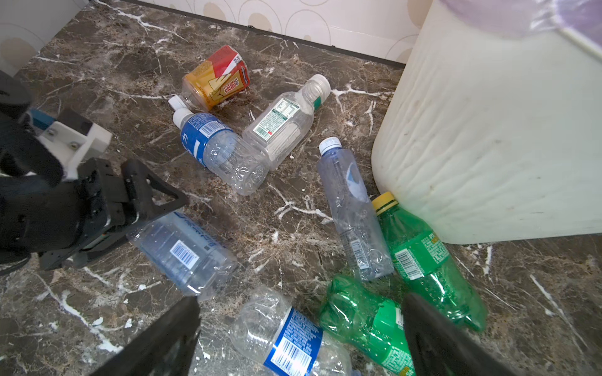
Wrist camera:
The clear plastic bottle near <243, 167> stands 6.5 cm high.
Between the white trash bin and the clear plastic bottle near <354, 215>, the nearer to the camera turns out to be the white trash bin.
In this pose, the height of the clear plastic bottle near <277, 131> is 6.1 cm.
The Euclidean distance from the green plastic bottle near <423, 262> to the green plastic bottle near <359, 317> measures 9.0 cm.
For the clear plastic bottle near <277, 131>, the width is 6.5 cm.
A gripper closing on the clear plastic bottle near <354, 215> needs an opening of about 5.0 cm.
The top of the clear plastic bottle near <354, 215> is 5.6 cm above the floor.
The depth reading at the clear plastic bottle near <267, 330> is 20.9 cm.
